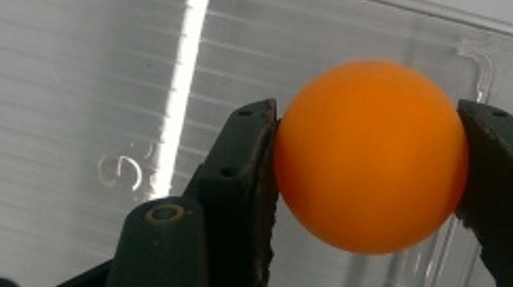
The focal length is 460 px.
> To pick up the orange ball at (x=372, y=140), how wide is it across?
3.6 cm.
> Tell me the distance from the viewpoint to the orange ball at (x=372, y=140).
7.7 cm.
